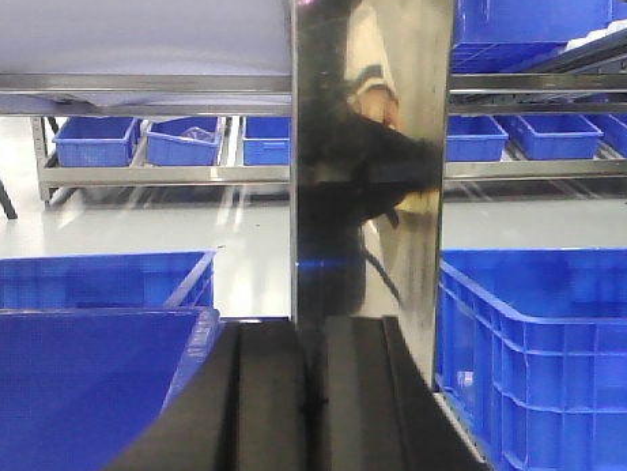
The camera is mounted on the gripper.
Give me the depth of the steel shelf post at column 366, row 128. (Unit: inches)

7.9 inches.

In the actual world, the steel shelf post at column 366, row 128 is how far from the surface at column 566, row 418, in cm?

43.5 centimetres.

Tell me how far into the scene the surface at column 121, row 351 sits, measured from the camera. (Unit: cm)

50.1 centimetres.

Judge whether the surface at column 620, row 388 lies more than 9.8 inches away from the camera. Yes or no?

Yes.

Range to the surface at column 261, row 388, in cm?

10.0 centimetres.

